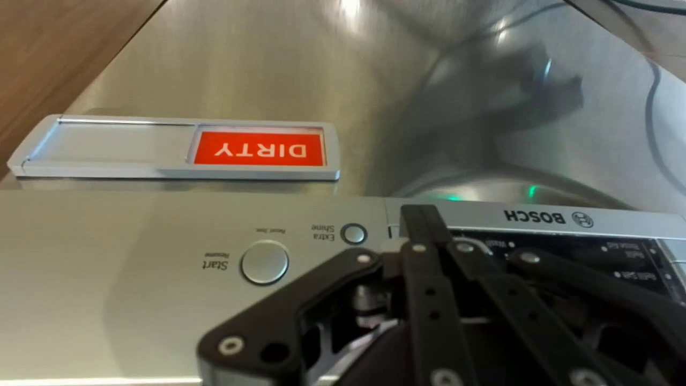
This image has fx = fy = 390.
(1) depth check: the red DIRTY sign at pixel (260,148) vs the dark display at pixel (589,254), which is farther
(A) the red DIRTY sign
(B) the dark display
Solution: A
(2) Which is the more faraway one, the spot at (487,79) or the smaller Extra Shine button at pixel (353,234)?
(A) the smaller Extra Shine button at pixel (353,234)
(B) the spot at (487,79)
Solution: B
(3) Length of the straight line joining the red DIRTY sign at pixel (260,148) and the dark display at pixel (589,254)?
(A) 81.9 cm
(B) 19.3 cm
(C) 39.8 cm
(D) 9.4 cm
Solution: B
(4) What's the camera depth reading for the large round Start button at pixel (265,262)?
(A) 31.2 cm
(B) 17.9 cm
(C) 10.3 cm
Solution: B
(5) Tell me how far into the scene the spot at (568,239) sits, measured from the camera.
(A) 41.6 cm
(B) 82.5 cm
(C) 20.9 cm
Solution: C
(6) i need the depth for the spot at (416,227)
(A) 24.4 cm
(B) 14.6 cm
(C) 40.9 cm
(D) 8.7 cm
Solution: B
(7) Distance from camera to the spot at (351,245): does it exceed 28 cm?
(A) Yes
(B) No
Solution: B
(8) Camera-to-spot at (15,235) range?
(A) 3.8 cm
(B) 8.3 cm
(C) 18.1 cm
(D) 39.6 cm
Solution: C
